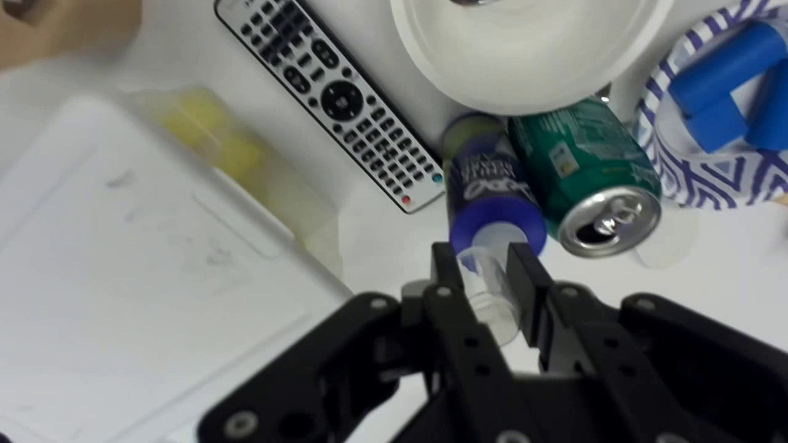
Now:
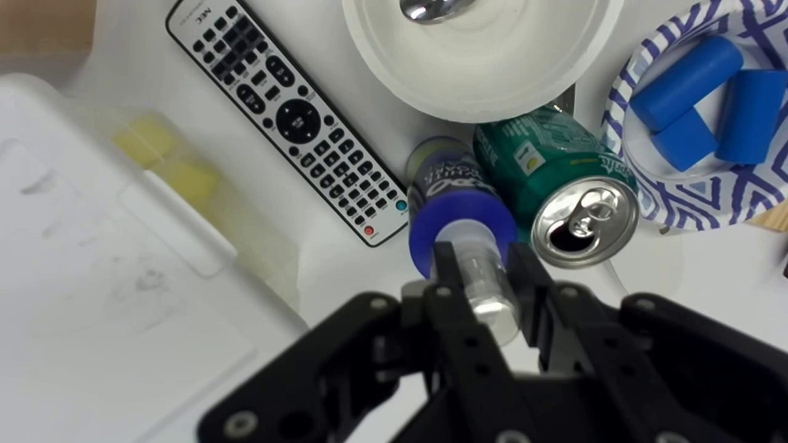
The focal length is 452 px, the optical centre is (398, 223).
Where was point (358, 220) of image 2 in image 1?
[396, 190]
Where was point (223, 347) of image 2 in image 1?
[282, 313]
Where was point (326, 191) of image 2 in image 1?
[367, 164]
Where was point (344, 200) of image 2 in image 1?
[383, 172]
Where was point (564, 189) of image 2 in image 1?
[594, 195]
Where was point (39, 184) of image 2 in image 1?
[122, 179]
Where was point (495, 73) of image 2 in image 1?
[535, 61]
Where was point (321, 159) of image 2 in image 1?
[363, 135]
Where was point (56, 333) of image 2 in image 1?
[140, 297]
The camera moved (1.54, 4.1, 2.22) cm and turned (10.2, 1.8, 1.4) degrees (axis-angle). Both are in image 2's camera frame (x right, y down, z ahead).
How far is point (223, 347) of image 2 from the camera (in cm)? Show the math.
Match in image 1: (282, 313)
Lens distortion: small
Without the rotation = (282, 313) rotated by (-10.2, -1.8, -1.4) degrees = (263, 405)
Shift in y = 405 − 347 = 58 px
Pixels from centre = 405 − 223 = 182 px
Depth = (focal length × move down − pixels from centre × move ahead) ÷ shift = (452 × 4.1 − 182 × 2.22) ÷ 58 = (1853.2 − 404.04) ÷ 58 = 1449.16 ÷ 58 = 25.0 cm
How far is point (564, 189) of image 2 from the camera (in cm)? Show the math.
Match in image 1: (594, 195)
Lens distortion: small
Without the rotation = (594, 195) rotated by (-10.2, -1.8, -1.4) degrees = (578, 271)
Shift in y = 271 − 189 = 82 px
Pixels from centre = 271 − 223 = 48 px
Depth = (focal length × move down − pixels from centre × move ahead) ÷ shift = (452 × 4.1 − 48 × 2.22) ÷ 82 = (1853.2 − 106.56) ÷ 82 = 1746.64 ÷ 82 = 21.3 cm
